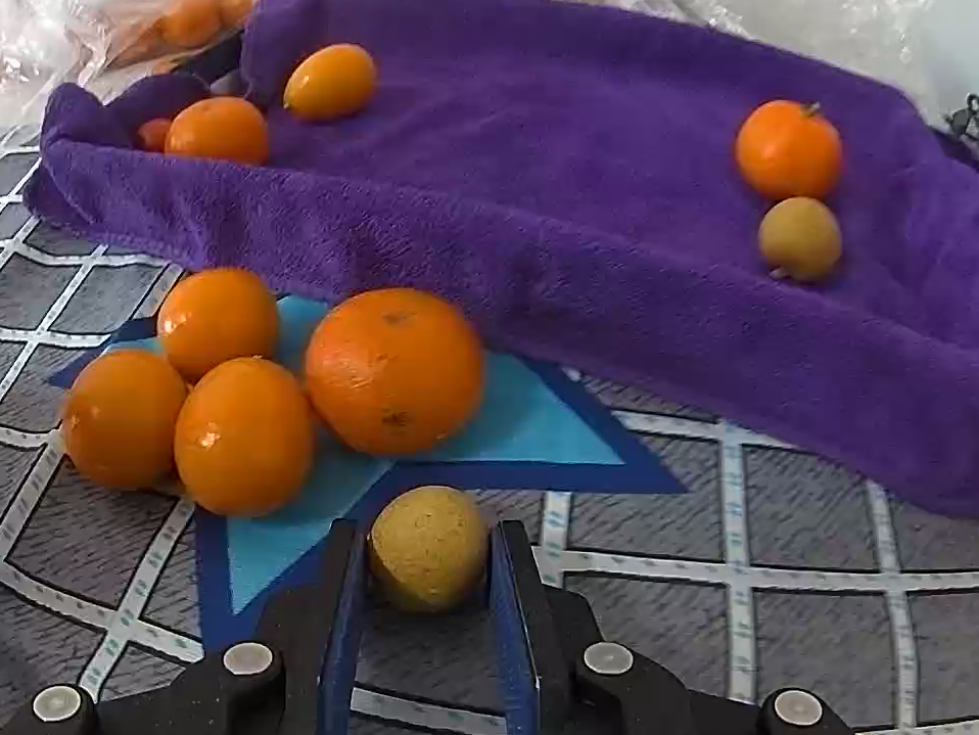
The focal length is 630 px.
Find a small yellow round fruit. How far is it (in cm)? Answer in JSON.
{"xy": [428, 548], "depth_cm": 10.9}
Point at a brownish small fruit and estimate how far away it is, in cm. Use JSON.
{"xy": [799, 238], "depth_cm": 16.5}
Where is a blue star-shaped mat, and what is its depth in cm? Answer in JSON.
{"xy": [517, 428], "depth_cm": 15.1}
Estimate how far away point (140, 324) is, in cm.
17.8
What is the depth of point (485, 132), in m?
0.237
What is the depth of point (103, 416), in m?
0.130
